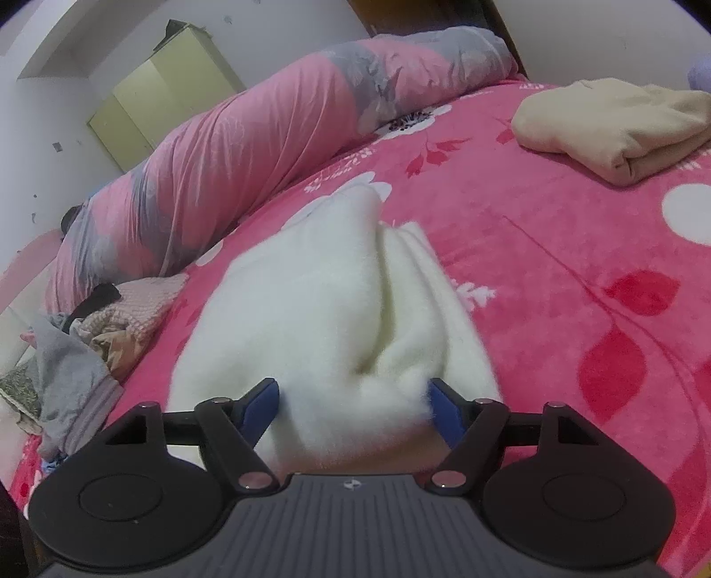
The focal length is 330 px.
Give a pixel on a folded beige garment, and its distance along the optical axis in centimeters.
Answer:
(613,129), 20.6 centimeters

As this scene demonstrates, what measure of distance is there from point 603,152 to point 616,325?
0.607 feet

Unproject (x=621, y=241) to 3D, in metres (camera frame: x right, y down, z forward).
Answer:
(0.203, -0.049, 0.188)

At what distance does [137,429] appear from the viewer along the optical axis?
7.3 centimetres

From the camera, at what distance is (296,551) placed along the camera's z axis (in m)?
0.041

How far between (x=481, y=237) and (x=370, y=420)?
0.230 meters

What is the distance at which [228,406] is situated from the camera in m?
0.096

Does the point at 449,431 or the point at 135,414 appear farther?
the point at 449,431

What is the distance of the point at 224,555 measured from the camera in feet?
0.124

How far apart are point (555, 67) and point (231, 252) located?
1.764 metres

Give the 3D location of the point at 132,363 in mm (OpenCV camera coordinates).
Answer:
(-440, 116, 554)

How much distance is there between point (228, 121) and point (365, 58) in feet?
1.297

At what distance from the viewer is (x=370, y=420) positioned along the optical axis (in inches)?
4.55

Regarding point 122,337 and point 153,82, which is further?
point 153,82

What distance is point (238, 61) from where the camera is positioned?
191.2 centimetres

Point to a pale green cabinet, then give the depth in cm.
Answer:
[147, 101], 162.5 cm

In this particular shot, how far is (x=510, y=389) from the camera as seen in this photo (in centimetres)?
16.2

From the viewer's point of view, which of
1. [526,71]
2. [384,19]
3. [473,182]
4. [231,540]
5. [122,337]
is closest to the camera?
[231,540]

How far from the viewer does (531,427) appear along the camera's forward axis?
0.259 ft
